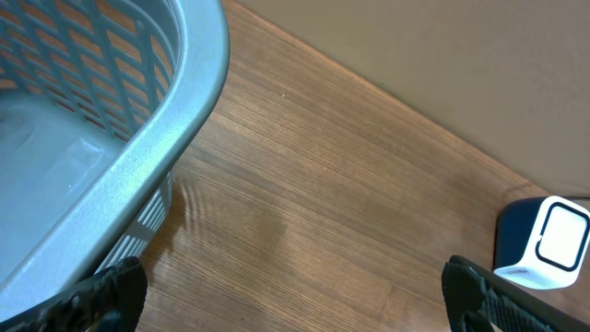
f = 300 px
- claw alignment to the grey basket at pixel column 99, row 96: left by 180mm; up by 11mm
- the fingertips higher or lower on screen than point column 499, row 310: higher
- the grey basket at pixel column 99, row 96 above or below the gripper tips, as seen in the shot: above
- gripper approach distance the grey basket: 201mm
